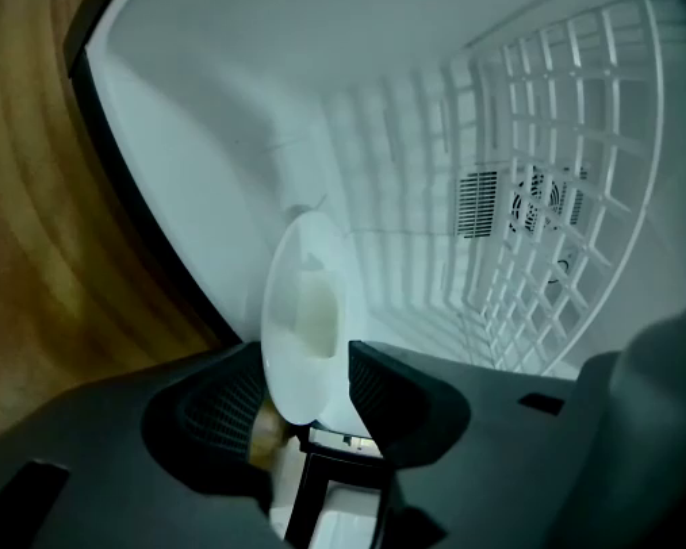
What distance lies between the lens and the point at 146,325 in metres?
0.093

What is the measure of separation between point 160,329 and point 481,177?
1.102 feet

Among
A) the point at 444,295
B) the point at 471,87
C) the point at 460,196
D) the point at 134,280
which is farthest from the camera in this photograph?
the point at 444,295

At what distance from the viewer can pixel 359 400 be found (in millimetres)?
96

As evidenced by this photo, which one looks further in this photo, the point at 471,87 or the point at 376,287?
the point at 376,287

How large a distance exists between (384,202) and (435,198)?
63 mm

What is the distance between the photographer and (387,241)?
29.2 cm

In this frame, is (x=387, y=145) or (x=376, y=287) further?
(x=376, y=287)

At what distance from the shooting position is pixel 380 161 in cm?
21.7

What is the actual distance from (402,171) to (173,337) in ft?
0.897

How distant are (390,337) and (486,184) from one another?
26.1 cm

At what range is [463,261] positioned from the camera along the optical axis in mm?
289

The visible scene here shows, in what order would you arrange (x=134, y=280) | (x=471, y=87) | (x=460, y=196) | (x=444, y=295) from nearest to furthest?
(x=134, y=280), (x=471, y=87), (x=460, y=196), (x=444, y=295)

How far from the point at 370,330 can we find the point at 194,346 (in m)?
0.282

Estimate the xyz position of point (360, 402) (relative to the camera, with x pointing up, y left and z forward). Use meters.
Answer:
(-0.062, -0.010, 0.095)

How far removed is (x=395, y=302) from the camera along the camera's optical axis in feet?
1.223

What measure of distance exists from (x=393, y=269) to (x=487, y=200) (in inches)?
6.47

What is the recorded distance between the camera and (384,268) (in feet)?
1.075

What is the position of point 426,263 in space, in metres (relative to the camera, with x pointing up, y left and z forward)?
(0.015, -0.126, 0.304)

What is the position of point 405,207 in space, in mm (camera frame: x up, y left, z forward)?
(83, -81, 252)

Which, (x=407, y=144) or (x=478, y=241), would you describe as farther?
(x=478, y=241)

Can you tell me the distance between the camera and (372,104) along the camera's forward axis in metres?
0.175

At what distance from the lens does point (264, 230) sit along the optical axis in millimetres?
142
